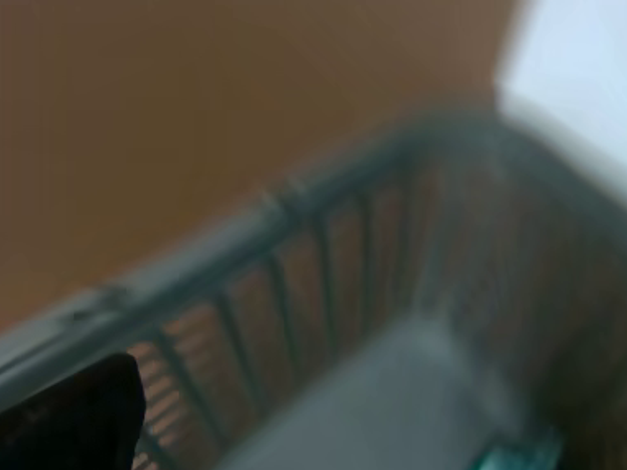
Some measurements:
The along-axis distance from the fingertips to the green packet at [514, 467] works out to 21 centimetres.
In the wrist view, the vertical jog that puts the tool tip in line with the green packet at [514, 467] is 30 centimetres down.
The gap between the jaw tips and the grey basket at [448, 234] is about 31 centimetres.
The side of the gripper that the green packet at [514, 467] is on is the right.
